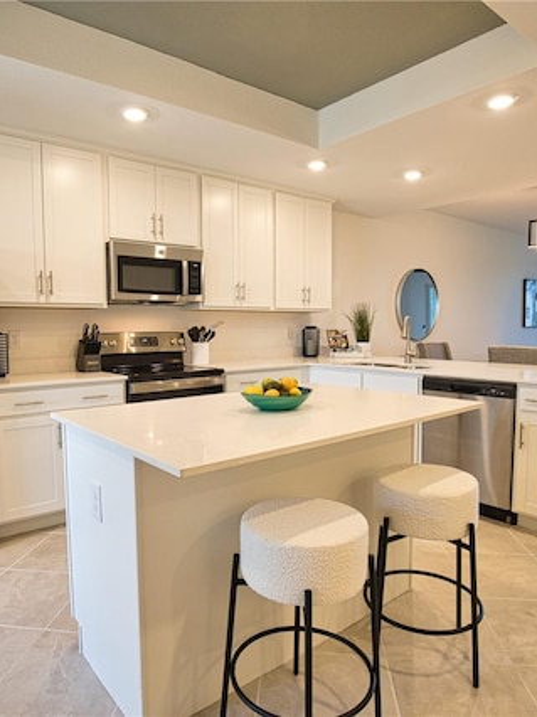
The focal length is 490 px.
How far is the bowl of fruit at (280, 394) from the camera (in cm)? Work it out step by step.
Opposite edges: (241, 394), (311, 391)
Physical span ≈ 26.8 cm
Span in pixels = √((311 - 241)² + (394 - 391)²) = 70 px
Depth = focal length × physical span / span in pixels = 490 × 26.8 / 70 = 187.6 cm
